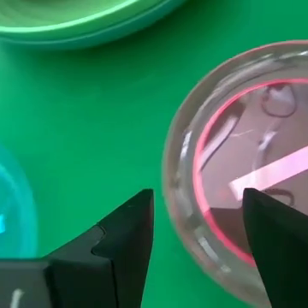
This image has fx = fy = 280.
Q1. is it lined up with the magenta plate @ (298, 162) within 2.7 cm or not
A1. Nope.

Q2. In the approach direction, what's the distance between the fingertips and the magenta plate @ (298, 162)? Answer in a sentence.
A2. The along-axis distance from the fingertips to the magenta plate @ (298, 162) works out to 5.6 cm.

